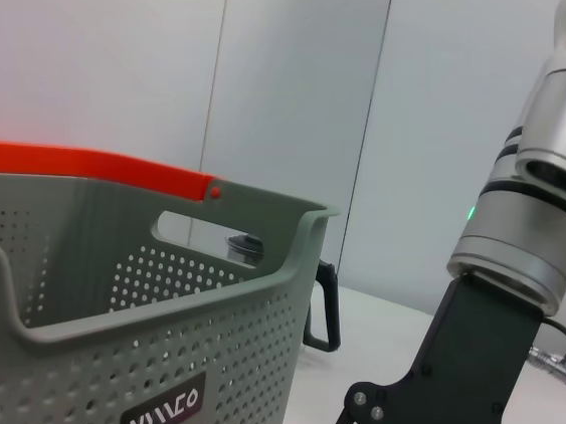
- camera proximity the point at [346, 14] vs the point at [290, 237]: the point at [290, 237]
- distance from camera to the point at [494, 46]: 93.3cm
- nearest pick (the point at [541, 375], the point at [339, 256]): the point at [541, 375]
